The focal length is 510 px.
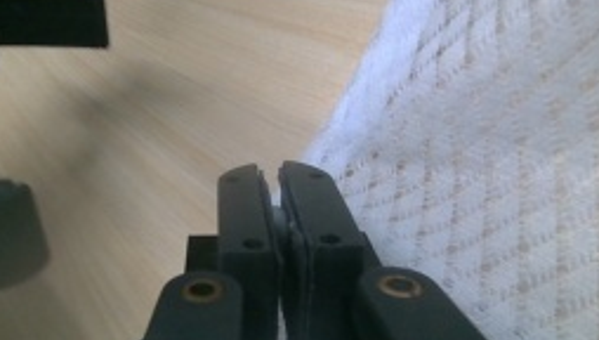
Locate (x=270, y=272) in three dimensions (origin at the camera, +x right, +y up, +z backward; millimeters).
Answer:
(-4, -15, -73)

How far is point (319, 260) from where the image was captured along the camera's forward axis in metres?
0.071

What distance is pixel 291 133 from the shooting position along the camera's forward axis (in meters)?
0.139

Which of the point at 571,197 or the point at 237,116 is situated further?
the point at 237,116

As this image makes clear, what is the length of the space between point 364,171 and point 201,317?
0.070 m

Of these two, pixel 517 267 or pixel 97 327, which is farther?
pixel 97 327

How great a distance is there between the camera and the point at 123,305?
15.1 cm

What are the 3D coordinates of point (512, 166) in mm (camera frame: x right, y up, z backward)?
(41, 1, -106)

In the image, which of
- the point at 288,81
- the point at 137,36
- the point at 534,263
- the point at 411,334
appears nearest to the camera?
the point at 411,334

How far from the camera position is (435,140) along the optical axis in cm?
11.7

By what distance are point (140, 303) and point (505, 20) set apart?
4.68 inches

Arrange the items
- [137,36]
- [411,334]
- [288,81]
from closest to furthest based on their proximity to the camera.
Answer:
[411,334] < [288,81] < [137,36]

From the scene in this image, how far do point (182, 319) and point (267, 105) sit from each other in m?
0.094

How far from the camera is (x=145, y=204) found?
16.1 cm

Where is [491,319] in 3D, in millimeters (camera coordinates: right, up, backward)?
(34, -27, -98)

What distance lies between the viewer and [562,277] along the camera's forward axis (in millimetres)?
95

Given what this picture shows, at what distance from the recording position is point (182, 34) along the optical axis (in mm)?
183

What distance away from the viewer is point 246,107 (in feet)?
0.497

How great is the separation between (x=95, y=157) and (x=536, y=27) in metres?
0.150

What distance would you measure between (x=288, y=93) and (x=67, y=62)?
0.464ft

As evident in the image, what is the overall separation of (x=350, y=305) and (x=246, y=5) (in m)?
0.122

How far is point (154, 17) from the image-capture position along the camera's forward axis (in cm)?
19.9

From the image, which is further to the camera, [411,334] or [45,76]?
[45,76]
